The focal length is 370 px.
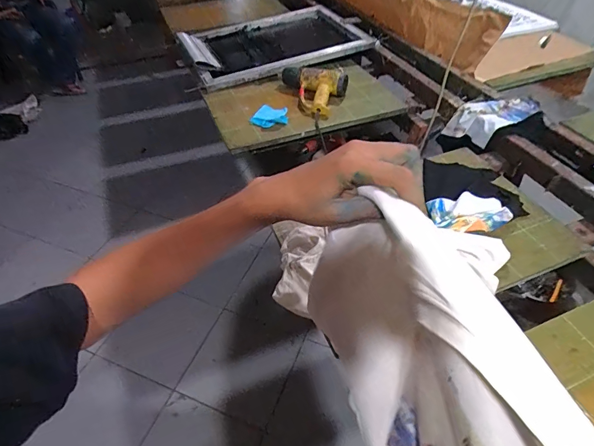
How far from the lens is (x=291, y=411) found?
1407 millimetres

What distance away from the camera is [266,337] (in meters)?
1.57

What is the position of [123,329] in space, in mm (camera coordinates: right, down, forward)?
(-763, 467, 1647)

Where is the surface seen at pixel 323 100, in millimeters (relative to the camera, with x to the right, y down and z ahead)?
(81, -375, 1145)

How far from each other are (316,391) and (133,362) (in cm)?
76.1

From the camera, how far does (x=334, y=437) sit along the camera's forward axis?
1.32 metres

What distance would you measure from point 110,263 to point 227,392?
4.031ft

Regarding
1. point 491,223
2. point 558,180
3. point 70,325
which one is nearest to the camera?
point 70,325

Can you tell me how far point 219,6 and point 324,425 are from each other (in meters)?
2.16

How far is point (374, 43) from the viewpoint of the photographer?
4.384ft

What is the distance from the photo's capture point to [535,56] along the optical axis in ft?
4.80

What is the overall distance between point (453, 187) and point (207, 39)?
3.929 feet

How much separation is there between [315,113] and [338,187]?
866mm

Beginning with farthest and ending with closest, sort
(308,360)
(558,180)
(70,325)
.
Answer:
(308,360) > (558,180) > (70,325)

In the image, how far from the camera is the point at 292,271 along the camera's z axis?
2.245 feet

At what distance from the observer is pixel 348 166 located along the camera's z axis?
0.30m

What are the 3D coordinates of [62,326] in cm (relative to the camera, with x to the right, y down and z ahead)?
(-20.9, 9.2, 33.4)

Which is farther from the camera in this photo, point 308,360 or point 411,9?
point 308,360

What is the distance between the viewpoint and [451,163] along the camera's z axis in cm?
95.2

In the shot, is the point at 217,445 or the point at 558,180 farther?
the point at 217,445

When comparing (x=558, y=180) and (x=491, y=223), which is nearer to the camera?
(x=491, y=223)

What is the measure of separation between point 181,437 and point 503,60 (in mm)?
1887

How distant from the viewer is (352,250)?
38.2 centimetres
